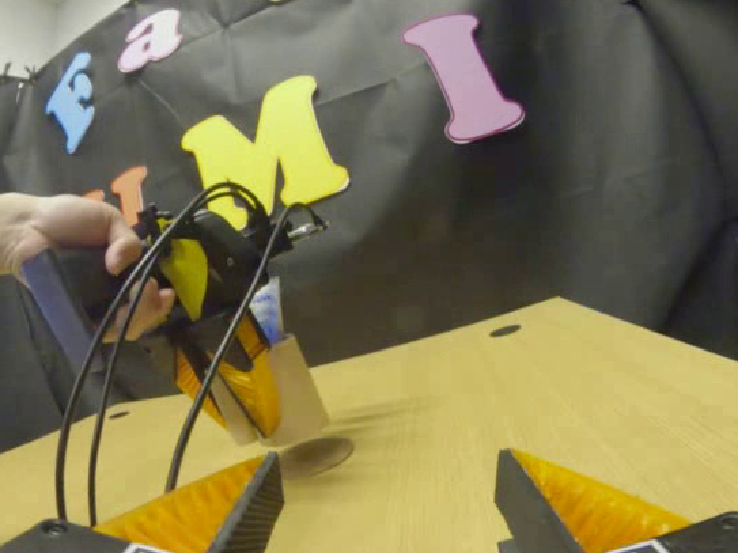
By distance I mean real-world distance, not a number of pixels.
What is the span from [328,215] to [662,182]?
0.635 m

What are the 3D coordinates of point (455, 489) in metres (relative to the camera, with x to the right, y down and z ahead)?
(0.057, 0.164, 0.257)

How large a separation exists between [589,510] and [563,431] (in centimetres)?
21.3

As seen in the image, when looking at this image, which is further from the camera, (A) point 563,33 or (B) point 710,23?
(A) point 563,33

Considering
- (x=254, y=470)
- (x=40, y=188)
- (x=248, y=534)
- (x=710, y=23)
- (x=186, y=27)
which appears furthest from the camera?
(x=40, y=188)

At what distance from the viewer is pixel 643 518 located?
0.081 metres

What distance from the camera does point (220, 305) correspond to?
0.924ft

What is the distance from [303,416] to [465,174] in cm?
58.2

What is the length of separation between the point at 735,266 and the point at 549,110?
495 millimetres

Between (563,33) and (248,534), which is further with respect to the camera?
(563,33)

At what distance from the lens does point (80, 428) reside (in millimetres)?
801

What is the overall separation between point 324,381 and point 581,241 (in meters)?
0.524

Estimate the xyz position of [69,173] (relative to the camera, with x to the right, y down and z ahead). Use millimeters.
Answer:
(-926, -350, 1071)

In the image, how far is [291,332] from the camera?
0.864 metres

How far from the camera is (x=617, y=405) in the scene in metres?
0.282

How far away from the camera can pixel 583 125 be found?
2.240 feet

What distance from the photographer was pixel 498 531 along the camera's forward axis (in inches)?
7.69

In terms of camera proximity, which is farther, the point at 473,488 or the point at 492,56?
the point at 492,56

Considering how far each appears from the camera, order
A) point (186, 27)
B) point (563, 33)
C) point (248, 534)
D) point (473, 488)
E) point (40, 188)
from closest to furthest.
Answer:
point (248, 534)
point (473, 488)
point (563, 33)
point (186, 27)
point (40, 188)

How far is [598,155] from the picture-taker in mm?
681

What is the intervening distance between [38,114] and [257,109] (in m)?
1.056

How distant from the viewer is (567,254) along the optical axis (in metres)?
0.723

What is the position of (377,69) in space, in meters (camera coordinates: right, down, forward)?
(0.012, -0.468, 0.782)
